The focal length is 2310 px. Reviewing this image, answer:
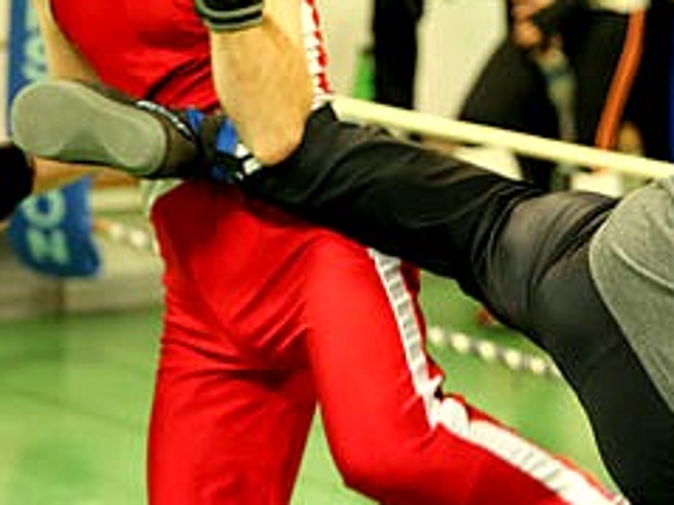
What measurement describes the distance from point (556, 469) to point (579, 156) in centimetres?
108

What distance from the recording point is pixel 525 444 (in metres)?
2.47

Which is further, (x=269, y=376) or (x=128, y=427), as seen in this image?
(x=128, y=427)

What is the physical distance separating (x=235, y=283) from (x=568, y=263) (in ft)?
1.80

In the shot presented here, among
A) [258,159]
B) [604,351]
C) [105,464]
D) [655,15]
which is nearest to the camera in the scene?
[604,351]

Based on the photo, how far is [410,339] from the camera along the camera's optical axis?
8.03 feet

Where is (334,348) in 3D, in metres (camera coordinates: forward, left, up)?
(2.40, 0.00, -0.10)

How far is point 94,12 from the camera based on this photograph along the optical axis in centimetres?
257

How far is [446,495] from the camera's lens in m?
2.41

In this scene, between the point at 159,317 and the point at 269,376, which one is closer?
the point at 269,376

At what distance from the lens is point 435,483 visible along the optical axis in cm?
240

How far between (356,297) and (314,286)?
0.05 m

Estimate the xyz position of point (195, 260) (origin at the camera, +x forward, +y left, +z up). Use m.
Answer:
(2.52, 0.15, -0.01)

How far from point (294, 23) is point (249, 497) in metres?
0.50

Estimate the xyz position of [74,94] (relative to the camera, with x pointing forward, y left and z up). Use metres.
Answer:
(2.42, 0.27, 0.16)

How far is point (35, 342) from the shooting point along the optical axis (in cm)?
561

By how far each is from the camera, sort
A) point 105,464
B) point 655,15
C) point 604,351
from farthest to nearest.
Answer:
1. point 655,15
2. point 105,464
3. point 604,351

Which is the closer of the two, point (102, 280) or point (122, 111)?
point (122, 111)

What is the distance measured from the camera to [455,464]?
2406 millimetres

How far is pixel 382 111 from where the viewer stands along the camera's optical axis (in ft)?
12.2

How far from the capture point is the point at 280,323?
2444 mm

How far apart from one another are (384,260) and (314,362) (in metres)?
0.15

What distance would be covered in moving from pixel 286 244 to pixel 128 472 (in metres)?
2.06
